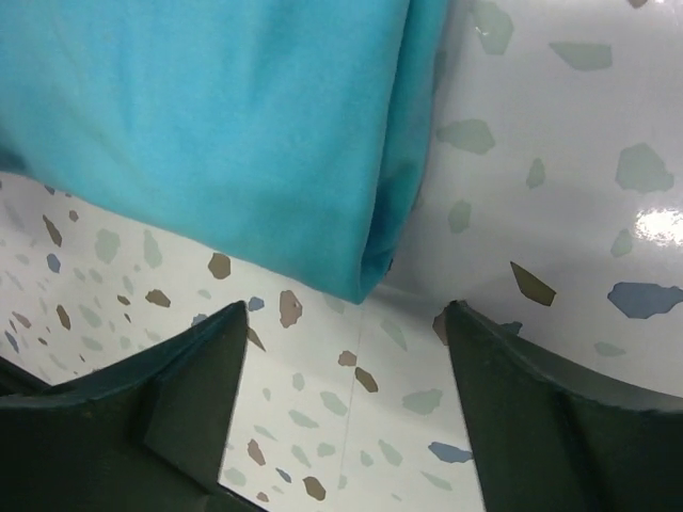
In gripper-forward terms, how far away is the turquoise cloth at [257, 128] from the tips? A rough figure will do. 0.03 metres
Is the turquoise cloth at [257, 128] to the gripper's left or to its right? Left
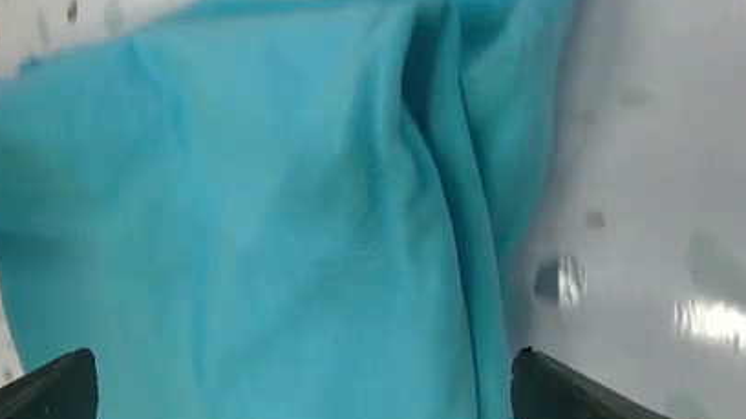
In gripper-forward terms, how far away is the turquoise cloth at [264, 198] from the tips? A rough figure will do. 0.08 metres
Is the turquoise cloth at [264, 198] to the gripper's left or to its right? Left
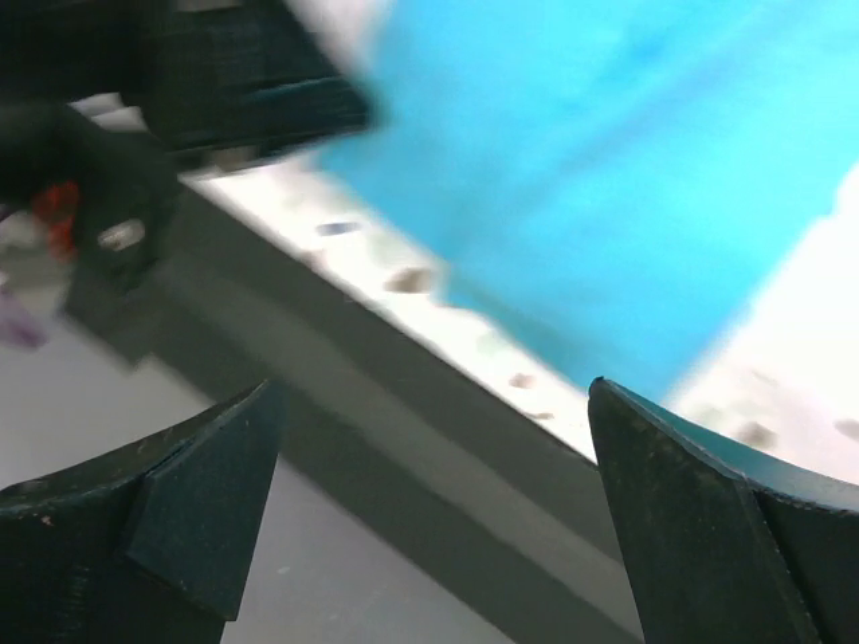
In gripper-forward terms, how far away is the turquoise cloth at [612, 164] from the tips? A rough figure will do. 0.11 metres
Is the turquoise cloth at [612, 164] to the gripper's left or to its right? Right
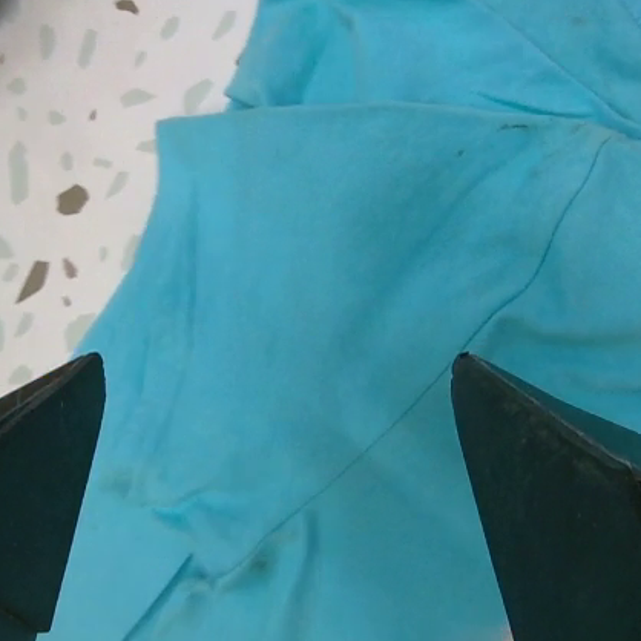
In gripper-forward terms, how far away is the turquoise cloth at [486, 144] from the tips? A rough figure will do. 0.09 metres
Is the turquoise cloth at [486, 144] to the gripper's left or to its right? Right
